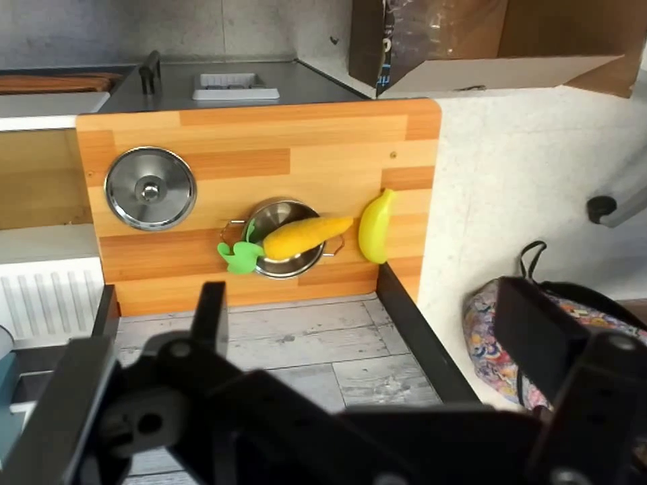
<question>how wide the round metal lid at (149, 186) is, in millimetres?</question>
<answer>98</answer>
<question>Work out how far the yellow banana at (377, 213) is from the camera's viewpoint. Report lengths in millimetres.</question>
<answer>586</answer>
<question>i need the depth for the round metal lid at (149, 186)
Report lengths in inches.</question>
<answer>21</answer>
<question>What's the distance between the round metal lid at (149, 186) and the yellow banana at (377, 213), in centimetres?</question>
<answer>26</answer>
